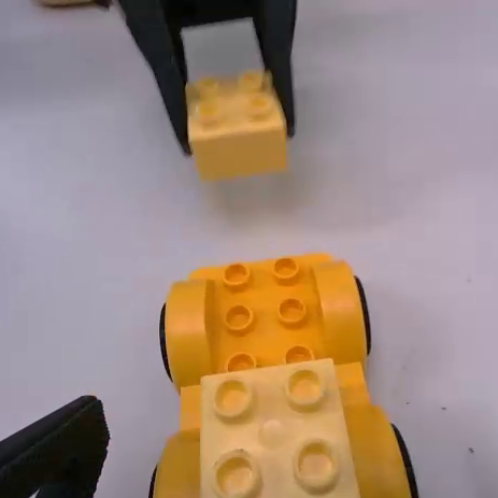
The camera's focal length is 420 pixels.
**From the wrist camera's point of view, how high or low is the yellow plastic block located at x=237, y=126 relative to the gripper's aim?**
Jog 5.2cm up.

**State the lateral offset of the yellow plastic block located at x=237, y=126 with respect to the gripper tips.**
2.4cm to the left, more or less.

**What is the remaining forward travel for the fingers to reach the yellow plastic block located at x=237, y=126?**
About 7.9cm.

